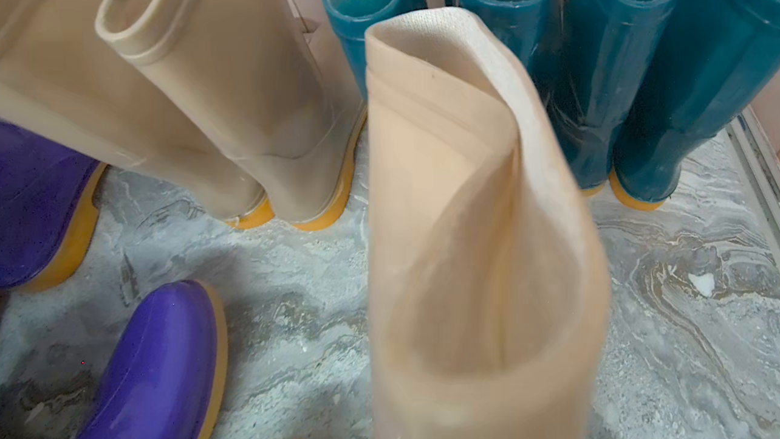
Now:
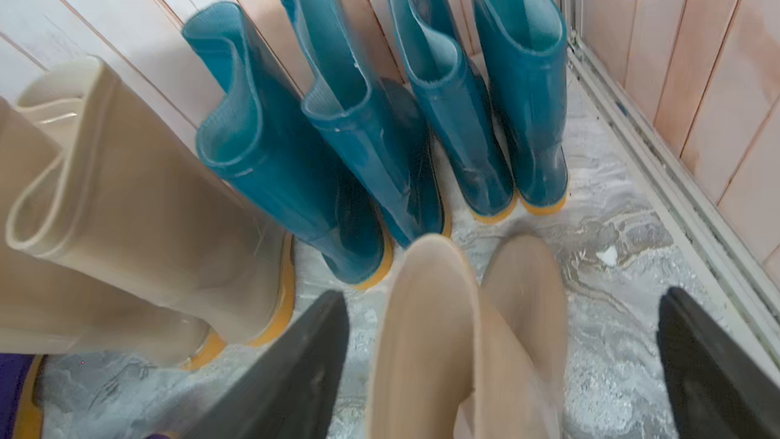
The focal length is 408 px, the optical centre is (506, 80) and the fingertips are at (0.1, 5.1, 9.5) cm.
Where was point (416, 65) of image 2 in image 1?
out of view
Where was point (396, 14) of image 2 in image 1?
out of view
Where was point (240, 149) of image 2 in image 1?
[368, 8]
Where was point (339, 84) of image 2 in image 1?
out of view
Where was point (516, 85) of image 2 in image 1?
[715, 45]
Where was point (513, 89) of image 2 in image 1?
[703, 50]
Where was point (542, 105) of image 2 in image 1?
[754, 76]
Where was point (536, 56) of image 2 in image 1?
out of view
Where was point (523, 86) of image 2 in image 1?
[734, 48]
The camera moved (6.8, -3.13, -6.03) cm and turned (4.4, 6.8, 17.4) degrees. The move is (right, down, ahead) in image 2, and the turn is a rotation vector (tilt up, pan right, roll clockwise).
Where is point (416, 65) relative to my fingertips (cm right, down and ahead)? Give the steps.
In image 1: out of view, so can't triangulate
Depth by eye ~ 27.2 cm
Right of the camera = (x - centre x) * depth / focal length = (416 - 506) * 27.2 / 408 = -6.0 cm
Down from the camera = (y - centre y) * depth / focal length = (65 - 80) * 27.2 / 408 = -1.0 cm
Offset = (right, down, depth) - fingertips = (-6.0, -1.0, 27.2) - (0.1, 5.1, 9.5) = (-6.1, -6.1, 17.7) cm
Would closing now pinch that exact spot? no
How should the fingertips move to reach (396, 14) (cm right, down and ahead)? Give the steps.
In image 1: out of view, so can't triangulate
Depth by eye ~ 28.7 cm
Right of the camera ~ -7.7 cm
Down from the camera ~ -4.3 cm
Offset = (right, down, depth) - fingertips = (-7.7, -4.3, 28.7) - (0.1, 5.1, 9.5) = (-7.8, -9.4, 19.2) cm
Would closing now pinch that exact spot? no
